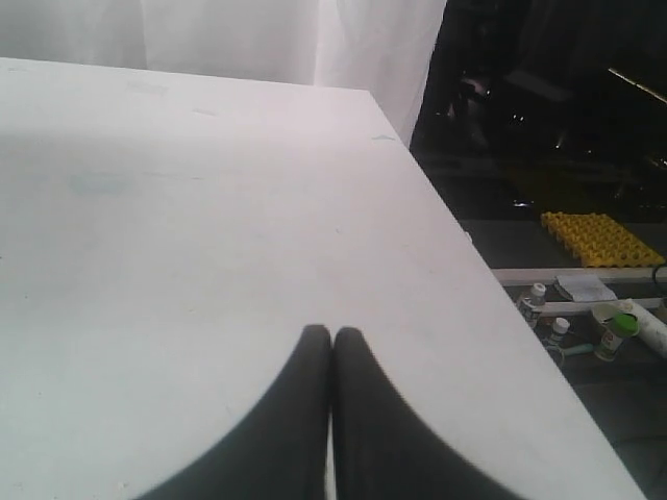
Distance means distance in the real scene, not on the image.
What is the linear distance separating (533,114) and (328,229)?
177.9cm

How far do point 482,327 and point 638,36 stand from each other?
1.989 metres

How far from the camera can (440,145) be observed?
191.7 cm

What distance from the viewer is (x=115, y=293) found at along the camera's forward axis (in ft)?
1.121

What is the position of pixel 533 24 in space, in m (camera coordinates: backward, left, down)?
(-1.786, -0.691, -0.700)

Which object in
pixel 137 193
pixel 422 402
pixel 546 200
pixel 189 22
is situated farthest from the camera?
pixel 546 200

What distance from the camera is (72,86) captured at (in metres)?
0.604

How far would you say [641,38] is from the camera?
6.224 feet

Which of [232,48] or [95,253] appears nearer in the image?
[95,253]

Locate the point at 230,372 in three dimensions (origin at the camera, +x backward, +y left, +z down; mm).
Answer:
(-301, 59, 85)

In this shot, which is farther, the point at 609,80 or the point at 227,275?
the point at 609,80

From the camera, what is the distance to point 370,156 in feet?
1.867

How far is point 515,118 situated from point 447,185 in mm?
456

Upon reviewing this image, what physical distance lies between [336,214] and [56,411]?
0.266 meters

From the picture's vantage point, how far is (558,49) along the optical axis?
6.112 feet

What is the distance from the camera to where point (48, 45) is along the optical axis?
699 mm

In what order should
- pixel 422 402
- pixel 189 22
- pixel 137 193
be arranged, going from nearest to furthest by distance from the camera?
pixel 422 402, pixel 137 193, pixel 189 22

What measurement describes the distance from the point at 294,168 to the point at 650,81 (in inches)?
79.59

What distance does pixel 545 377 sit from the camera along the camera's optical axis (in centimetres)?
33.4

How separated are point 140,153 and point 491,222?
1341mm

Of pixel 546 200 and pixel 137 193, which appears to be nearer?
pixel 137 193

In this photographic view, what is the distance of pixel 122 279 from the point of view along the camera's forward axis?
353 millimetres

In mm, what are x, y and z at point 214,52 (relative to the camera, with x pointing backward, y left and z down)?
(-754, 173, -256)
